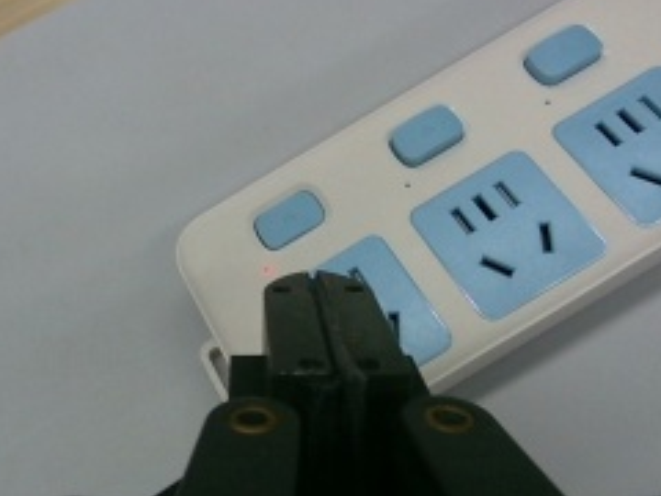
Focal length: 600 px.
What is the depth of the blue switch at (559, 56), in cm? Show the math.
True span ≈ 1.8 cm
Edges: (532, 73), (594, 36)
Apparent span = √((594 − 532)² + (73 − 36)²) = 72 px
Depth = focal length × true span ÷ apparent span = 600 × 1.8 ÷ 72 = 15.0 cm
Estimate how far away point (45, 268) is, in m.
0.204
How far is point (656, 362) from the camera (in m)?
0.154
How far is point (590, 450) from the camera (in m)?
0.150
